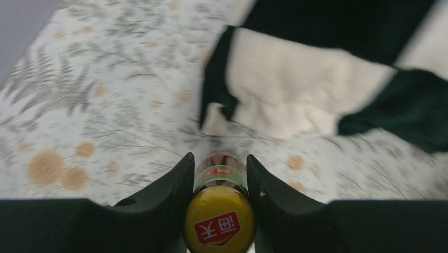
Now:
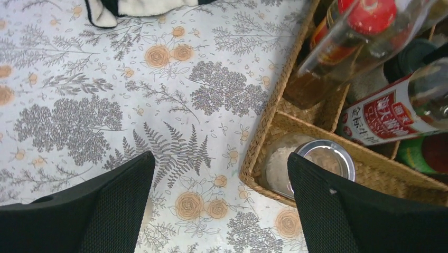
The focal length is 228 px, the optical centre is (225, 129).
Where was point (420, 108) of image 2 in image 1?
out of view
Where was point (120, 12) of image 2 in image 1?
[234, 119]
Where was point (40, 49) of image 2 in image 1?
[131, 135]
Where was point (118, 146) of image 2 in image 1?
out of view
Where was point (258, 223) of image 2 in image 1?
out of view
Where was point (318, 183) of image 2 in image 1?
on the gripper
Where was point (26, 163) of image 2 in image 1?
out of view
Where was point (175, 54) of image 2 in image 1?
hidden
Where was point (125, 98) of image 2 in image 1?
hidden
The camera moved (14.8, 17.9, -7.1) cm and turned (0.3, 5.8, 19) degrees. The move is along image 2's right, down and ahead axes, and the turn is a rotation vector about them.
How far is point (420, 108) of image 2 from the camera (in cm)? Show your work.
Same point in image 1: out of view, so can't triangulate
Depth by eye ≈ 19.7 cm
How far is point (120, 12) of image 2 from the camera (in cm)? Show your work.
Same point in image 1: (234, 119)
Lens distortion: small
With the camera's turn undone = (234, 119) rotated by (-0.3, -5.8, -19) degrees = (208, 122)
Disparity in y = 122 - 12 = 110 px
Pixels from centre = 122 - 129 = -7 px
Depth = (focal length * move down - pixels from centre * move ahead) / disparity = (228 * 17.9 - (-7) * (-7.1)) / 110 = (4081.2 - 49.7) / 110 = 4031.5 / 110 = 36.6 cm
